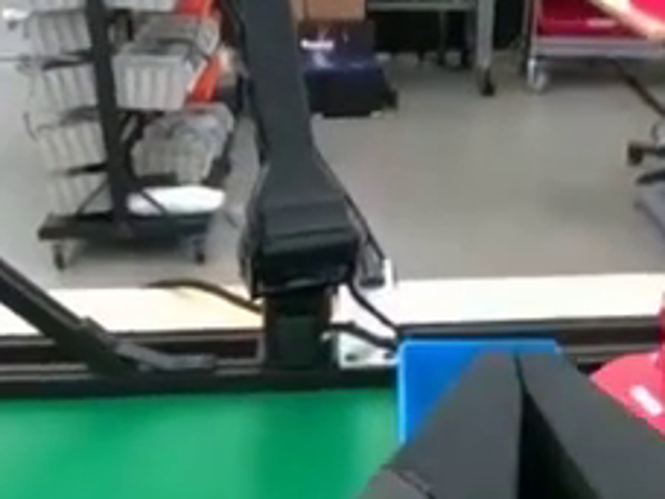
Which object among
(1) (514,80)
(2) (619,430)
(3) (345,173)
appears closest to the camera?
(2) (619,430)

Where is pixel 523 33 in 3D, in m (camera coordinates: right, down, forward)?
(0.910, -1.021, 4.384)

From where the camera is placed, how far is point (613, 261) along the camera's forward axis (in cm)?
282.1

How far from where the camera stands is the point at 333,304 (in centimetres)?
81.0

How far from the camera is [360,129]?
13.289 feet

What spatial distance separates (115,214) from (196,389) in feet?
7.28

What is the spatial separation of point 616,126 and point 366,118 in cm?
110.0

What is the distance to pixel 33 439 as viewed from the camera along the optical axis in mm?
712

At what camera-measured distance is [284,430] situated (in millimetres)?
711

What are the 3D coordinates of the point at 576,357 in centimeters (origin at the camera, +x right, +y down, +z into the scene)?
(20.1, 8.8, 76.5)

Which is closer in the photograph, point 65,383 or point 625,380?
point 625,380

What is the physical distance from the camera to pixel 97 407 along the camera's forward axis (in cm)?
74.4

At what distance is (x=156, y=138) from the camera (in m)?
2.99

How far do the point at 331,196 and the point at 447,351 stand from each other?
0.482 feet

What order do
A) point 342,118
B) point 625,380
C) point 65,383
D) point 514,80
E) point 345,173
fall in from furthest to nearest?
point 514,80
point 342,118
point 345,173
point 65,383
point 625,380

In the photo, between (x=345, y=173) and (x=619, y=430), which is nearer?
(x=619, y=430)

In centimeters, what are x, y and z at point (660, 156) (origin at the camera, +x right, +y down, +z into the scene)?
(124.6, -35.4, 347.2)

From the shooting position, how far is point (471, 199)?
330.7cm

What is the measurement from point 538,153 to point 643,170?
0.43 metres

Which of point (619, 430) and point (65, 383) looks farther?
point (65, 383)

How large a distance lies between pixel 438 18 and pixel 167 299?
12.461 feet

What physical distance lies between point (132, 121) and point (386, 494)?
2.94 meters

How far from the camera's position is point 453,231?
10.112 ft
